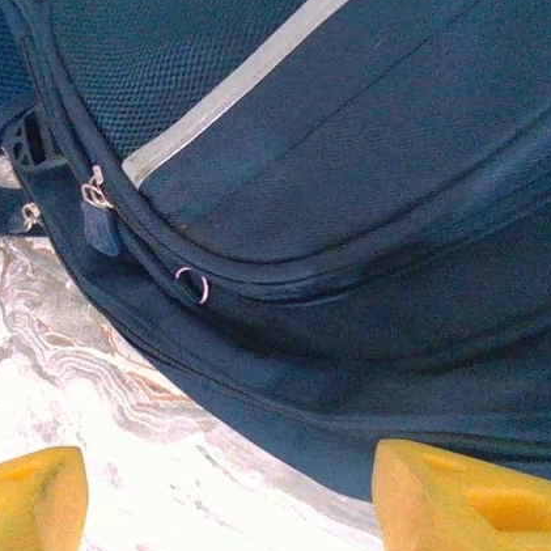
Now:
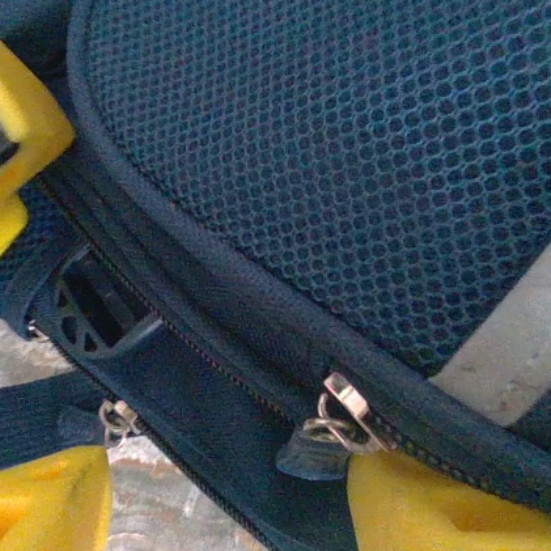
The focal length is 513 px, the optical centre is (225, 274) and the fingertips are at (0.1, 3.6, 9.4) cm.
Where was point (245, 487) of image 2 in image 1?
[78, 259]
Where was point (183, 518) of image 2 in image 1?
[64, 289]
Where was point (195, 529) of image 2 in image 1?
[68, 296]
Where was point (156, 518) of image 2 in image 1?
[48, 286]
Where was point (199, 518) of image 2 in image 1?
[72, 291]
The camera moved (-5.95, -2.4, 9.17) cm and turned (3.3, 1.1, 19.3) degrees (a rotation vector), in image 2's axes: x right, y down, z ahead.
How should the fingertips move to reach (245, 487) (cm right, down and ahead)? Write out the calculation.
In image 1: (78, 259)
Lens distortion: small
Without the rotation = (78, 259) rotated by (-3.3, -1.1, -19.3) degrees = (75, 340)
Shift in x = 75 − 245 = -170 px
Pixels from centre = 75 − 225 = -150 px
Depth = (focal length × move right − pixels from centre × move ahead) / shift = (513 × (-5.95) − (-150) × 9.17) / (-170) = (-3052.35 − (-1375.5)) / (-170) = -1676.85 / (-170) = 9.9 cm
Right of the camera = (x − centre x) × depth / focal length = (245 − 225) × 9.9 / 513 = 0.4 cm
Down from the camera = (y − centre y) × depth / focal length = (487 − 274) × 9.9 / 513 = 4.1 cm
Offset = (right, down, depth) − fingertips = (0.4, 4.1, 9.9) − (0.1, 3.6, 9.4) = (0.3, 0.5, 0.5) cm
Between the fingers? yes
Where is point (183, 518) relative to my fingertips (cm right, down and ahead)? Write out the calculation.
In image 1: (64, 289)
Lens distortion: small
Without the rotation = (64, 289) rotated by (-3.3, -1.1, -19.3) degrees = (71, 373)
Shift in y = 373 − 518 = -145 px
Pixels from centre = 373 − 274 = 99 px
Depth = (focal length × move down − pixels from centre × move ahead) / shift = (513 × (-2.4) − 99 × 9.17) / (-145) = (-1231.2 − 907.83) / (-145) = -2139.03 / (-145) = 14.8 cm
Right of the camera = (x − centre x) × depth / focal length = (183 − 225) × 14.8 / 513 = -1.2 cm
Down from the camera = (y − centre y) × depth / focal length = (518 − 274) × 14.8 / 513 = 7.0 cm
Offset = (right, down, depth) − fingertips = (-1.2, 7.0, 14.8) − (0.1, 3.6, 9.4) = (-1.3, 3.4, 5.4) cm
Between the fingers? no
